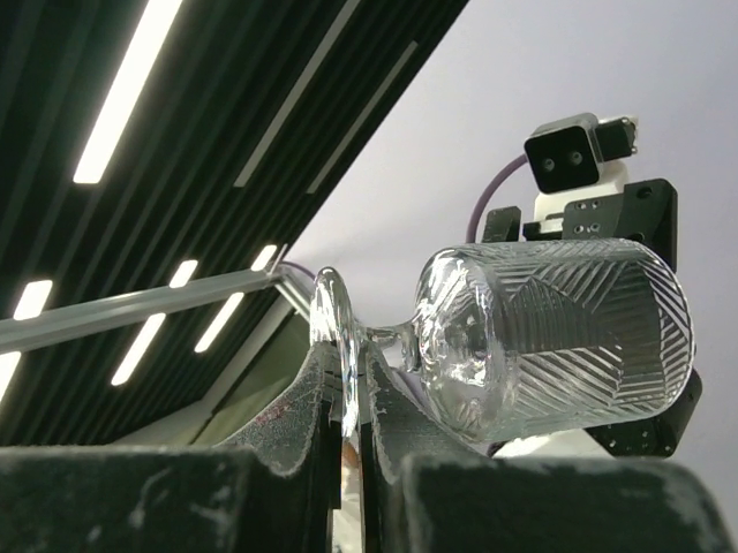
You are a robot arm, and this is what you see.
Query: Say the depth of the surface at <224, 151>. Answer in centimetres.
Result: 230.7
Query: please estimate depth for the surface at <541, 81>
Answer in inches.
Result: 28.8
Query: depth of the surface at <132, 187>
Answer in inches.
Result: 80.4
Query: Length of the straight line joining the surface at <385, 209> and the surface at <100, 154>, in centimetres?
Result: 142.0
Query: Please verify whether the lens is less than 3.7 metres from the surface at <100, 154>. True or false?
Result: True
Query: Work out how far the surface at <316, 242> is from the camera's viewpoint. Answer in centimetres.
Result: 95.1
